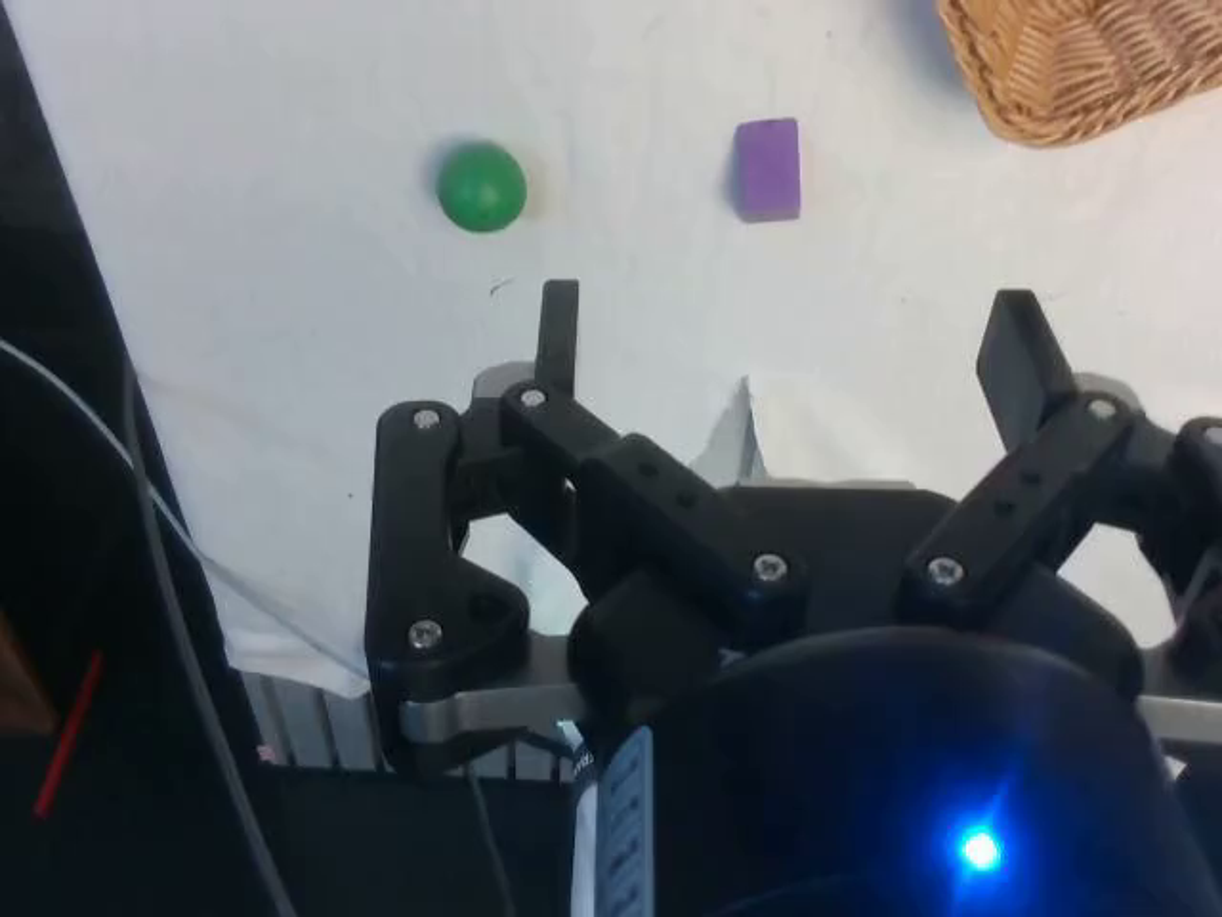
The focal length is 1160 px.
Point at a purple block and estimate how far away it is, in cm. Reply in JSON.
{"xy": [766, 144], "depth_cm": 55.8}
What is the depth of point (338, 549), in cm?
82.7
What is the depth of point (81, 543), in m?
1.25
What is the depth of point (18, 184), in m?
1.23
